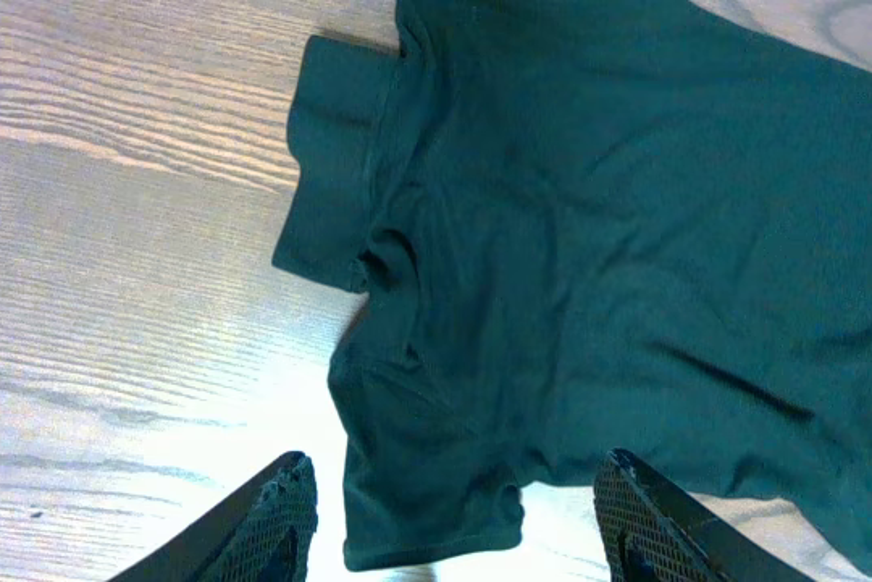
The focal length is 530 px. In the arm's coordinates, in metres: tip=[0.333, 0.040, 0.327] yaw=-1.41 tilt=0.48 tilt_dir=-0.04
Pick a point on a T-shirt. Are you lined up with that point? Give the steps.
T-shirt: at (635, 204)
Spot straight below the gripper: (411, 339)
Offset right in the picture ≈ 0.189 m
Offset up in the picture ≈ 0.116 m
Picture right, in the arm's axes = (cos(yaw), sin(yaw)) = (cos(-1.41), sin(-1.41)) = (0.160, -0.987)
Picture up, in the arm's axes = (-sin(yaw), cos(yaw)) = (0.987, 0.160)
Move = offset right × picture right + offset up × picture up = 0.189 × (0.160, -0.987) + 0.116 × (0.987, 0.160) = (0.145, -0.168) m
New position = tip + move = (0.333, 0.040) + (0.145, -0.168) = (0.478, -0.128) m
Distance to move = √(0.145² + (-0.168)²) = 0.222 m
Lined up (within 0.02 m)? 0.222 ≥ 0.02, so no
